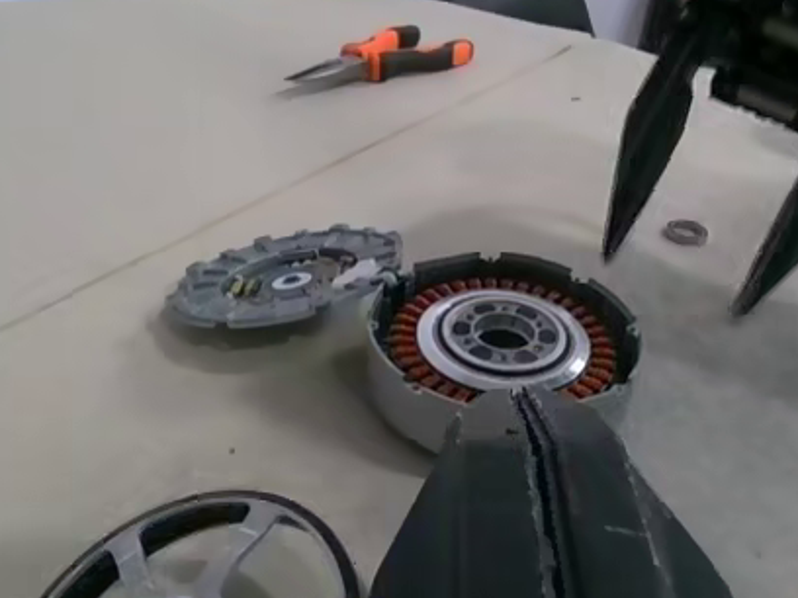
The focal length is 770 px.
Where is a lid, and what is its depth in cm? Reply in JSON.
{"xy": [276, 282], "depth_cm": 28.8}
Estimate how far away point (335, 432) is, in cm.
23.7
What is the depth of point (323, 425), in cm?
24.0
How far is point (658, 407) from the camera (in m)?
0.25
